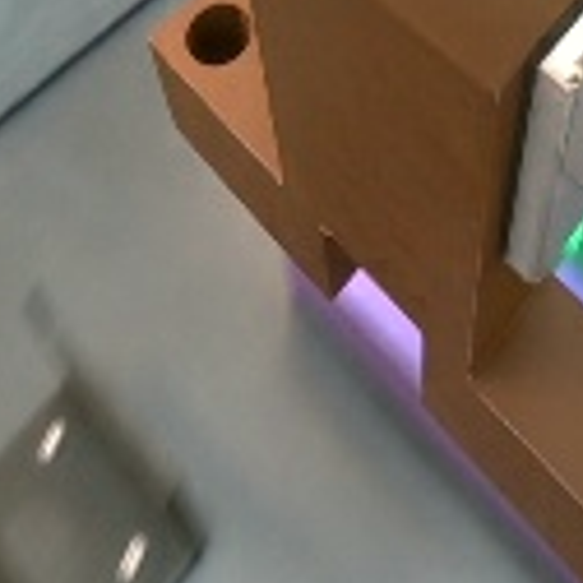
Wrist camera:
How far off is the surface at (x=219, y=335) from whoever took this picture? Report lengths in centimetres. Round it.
The depth is 46 centimetres.
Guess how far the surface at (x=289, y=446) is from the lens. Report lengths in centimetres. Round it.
It's 43 centimetres away.
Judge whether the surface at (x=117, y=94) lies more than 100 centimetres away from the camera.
No.
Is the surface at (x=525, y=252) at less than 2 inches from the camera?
No.
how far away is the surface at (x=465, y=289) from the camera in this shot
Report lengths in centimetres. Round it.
13 centimetres from the camera.
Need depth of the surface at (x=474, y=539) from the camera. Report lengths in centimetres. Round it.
Maybe 39 centimetres.
